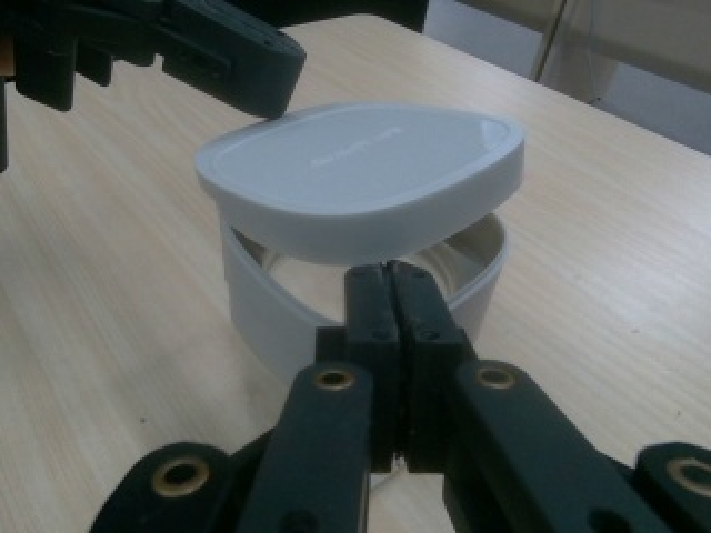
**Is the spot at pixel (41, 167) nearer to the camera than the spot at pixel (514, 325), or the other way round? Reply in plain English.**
The closer one is the spot at pixel (514, 325).

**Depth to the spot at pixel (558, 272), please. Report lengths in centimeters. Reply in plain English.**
Close to 29.1 cm.

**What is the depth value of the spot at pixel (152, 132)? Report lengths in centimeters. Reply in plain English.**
It's roughly 36.5 cm from the lens.

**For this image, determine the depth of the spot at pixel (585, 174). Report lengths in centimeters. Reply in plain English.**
About 37.5 cm.

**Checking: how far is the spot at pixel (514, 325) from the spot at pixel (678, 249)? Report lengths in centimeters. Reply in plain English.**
14.4 cm or so.

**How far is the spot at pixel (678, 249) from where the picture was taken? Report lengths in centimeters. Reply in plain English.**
The depth is 31.7 cm.

